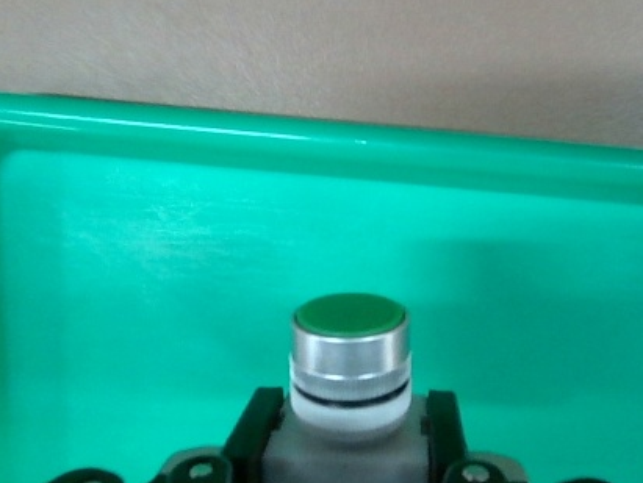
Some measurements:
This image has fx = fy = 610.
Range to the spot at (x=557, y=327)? Roughly 22.5 cm from the viewpoint.
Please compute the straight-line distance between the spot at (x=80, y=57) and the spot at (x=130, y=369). About 12.2 cm, straight-line.
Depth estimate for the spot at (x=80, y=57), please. Looks like 23.0 cm.
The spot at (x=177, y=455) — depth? 13.2 cm from the camera.
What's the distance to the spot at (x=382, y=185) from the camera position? 22.3 cm from the camera.
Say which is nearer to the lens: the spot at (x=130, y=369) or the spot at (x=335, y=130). The spot at (x=335, y=130), by the look of it.
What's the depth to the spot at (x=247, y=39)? Close to 22.0 cm.
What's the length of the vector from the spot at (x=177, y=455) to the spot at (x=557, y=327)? That's roughly 15.2 cm.
